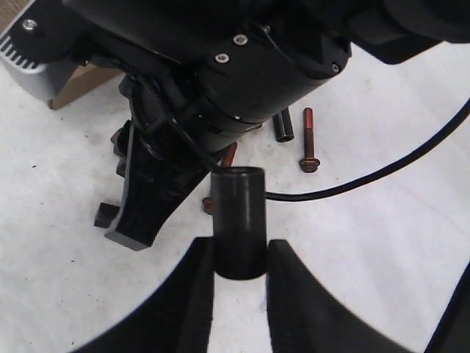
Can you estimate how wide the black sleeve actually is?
1.7 cm
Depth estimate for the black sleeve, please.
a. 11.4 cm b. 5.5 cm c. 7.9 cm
a
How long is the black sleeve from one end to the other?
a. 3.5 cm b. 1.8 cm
a
